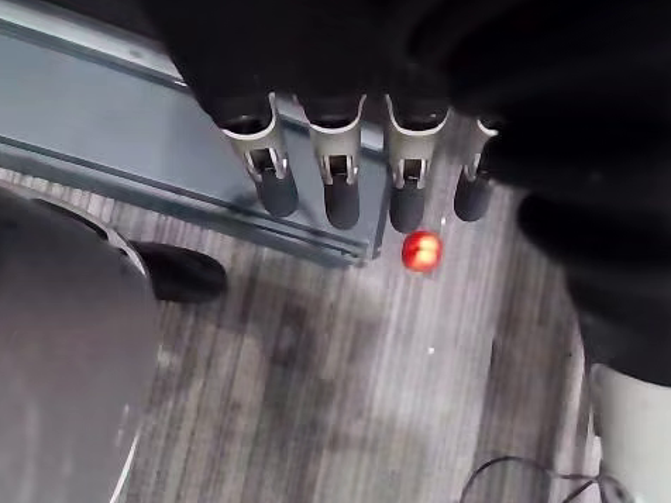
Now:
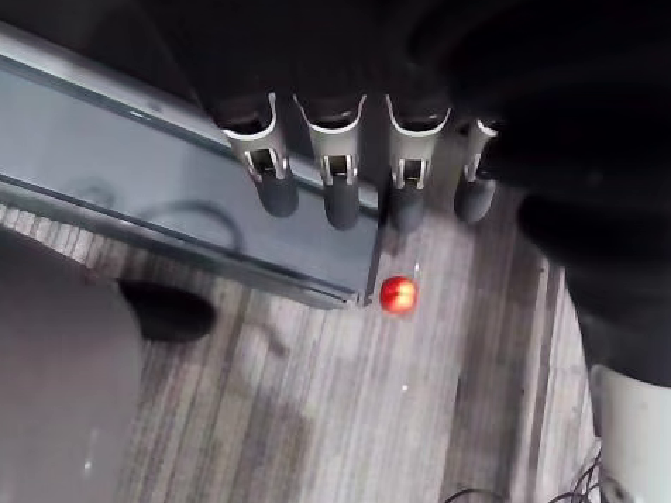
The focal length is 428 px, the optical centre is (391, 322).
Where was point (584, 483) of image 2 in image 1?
hidden
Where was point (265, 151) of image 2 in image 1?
on the gripper
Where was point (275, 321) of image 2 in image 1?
[289, 281]
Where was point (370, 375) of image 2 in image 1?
[392, 336]
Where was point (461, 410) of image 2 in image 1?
[496, 374]
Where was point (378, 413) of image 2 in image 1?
[403, 376]
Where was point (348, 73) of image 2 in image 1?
on the gripper
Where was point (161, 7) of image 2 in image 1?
on the gripper
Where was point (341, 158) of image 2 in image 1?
on the gripper
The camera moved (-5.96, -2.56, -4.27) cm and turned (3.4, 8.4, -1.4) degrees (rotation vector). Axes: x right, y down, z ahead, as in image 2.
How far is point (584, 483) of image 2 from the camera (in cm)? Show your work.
In image 1: hidden, so can't triangulate
Estimated depth: about 92.1 cm
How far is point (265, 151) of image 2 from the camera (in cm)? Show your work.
In image 1: it moves with the camera, so can't triangulate
Estimated depth: about 13.1 cm
